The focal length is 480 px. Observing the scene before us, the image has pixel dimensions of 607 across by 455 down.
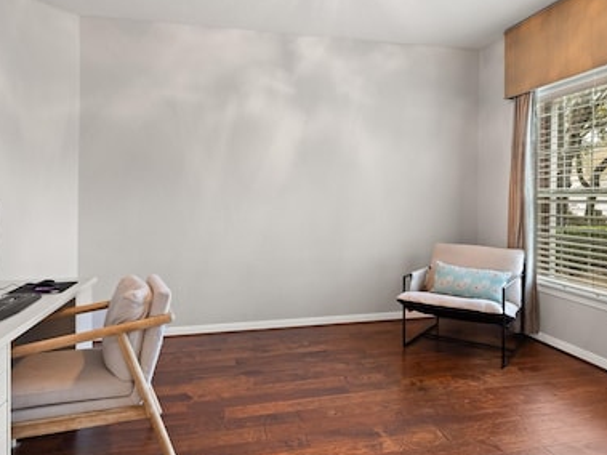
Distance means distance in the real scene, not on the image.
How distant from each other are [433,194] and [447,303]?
4.69 feet

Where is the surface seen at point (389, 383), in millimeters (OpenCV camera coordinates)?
(575, 1023, 3187)

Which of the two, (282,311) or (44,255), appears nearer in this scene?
(44,255)

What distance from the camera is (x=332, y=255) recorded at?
14.9ft

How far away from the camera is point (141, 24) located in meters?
4.09

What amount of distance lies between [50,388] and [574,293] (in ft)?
11.7

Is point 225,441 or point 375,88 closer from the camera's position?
point 225,441

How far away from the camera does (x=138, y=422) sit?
272 centimetres

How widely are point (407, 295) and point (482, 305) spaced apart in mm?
577

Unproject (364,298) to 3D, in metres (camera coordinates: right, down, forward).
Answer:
(0.59, 0.68, 4.64)

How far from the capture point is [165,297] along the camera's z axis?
223 centimetres

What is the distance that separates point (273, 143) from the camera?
14.3ft

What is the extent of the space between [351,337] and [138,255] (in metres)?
1.97

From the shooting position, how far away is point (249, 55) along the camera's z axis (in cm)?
426

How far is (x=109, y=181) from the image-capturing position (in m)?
4.12

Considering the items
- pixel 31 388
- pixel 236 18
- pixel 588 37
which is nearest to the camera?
pixel 31 388

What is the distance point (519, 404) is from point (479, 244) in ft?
7.05

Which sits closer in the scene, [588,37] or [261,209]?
[588,37]

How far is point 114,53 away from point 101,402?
3007 mm

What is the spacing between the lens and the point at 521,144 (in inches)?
161

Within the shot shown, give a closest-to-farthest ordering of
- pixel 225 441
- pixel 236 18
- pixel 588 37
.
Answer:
1. pixel 225 441
2. pixel 588 37
3. pixel 236 18

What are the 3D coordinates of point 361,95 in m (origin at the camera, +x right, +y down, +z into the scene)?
(0.56, -1.26, 4.50)

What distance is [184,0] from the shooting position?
361 centimetres
